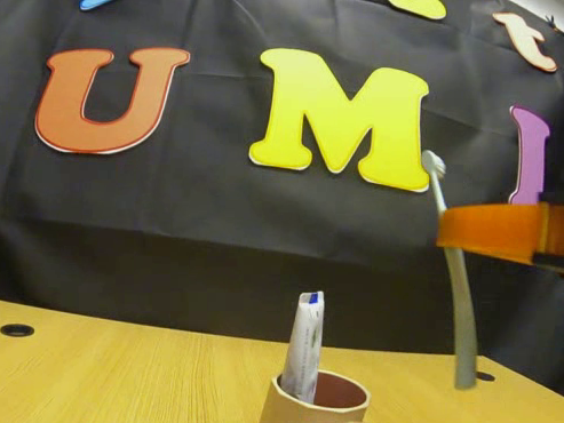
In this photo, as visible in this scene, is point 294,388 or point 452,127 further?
point 452,127

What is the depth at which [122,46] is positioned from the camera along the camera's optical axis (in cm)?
61.1

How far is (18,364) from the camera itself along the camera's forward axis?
0.945ft

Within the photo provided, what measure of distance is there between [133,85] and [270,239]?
1.322 feet

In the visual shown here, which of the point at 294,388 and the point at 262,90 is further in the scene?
the point at 262,90

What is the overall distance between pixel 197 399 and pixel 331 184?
44.6 cm

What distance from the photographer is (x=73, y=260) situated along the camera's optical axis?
53.2 cm

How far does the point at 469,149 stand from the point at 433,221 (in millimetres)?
199

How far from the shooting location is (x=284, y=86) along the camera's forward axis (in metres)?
0.641

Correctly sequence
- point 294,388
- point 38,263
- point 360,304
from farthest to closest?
point 360,304, point 38,263, point 294,388

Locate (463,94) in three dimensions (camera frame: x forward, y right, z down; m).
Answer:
(0.700, 0.406, -0.312)

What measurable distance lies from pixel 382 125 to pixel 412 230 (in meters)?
0.224

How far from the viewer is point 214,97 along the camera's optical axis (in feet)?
2.041

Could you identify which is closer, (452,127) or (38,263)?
(38,263)

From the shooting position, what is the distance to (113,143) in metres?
0.572

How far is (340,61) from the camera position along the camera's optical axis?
0.672m

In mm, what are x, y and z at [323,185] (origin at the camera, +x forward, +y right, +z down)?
(628, 71, -52)

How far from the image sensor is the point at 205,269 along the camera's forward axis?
1.886 ft

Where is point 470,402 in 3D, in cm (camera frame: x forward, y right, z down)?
(41.6, 29.6, 28.4)

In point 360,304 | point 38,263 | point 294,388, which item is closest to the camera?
point 294,388

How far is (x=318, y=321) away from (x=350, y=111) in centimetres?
53.0

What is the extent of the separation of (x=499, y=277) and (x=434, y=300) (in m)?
0.188

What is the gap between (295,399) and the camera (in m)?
0.202
